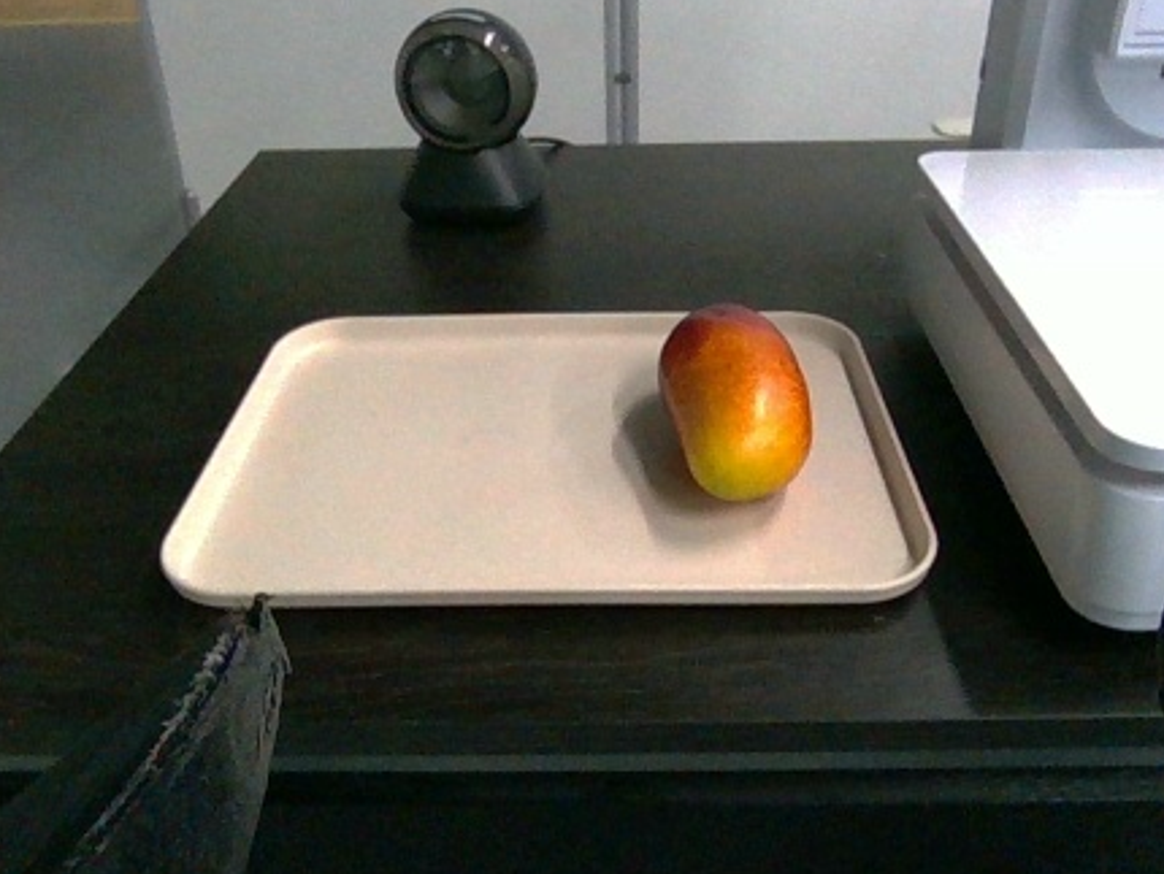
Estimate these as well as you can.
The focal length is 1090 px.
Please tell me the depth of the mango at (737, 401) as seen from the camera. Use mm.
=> Maybe 447 millimeters.
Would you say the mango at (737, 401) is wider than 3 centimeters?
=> Yes.
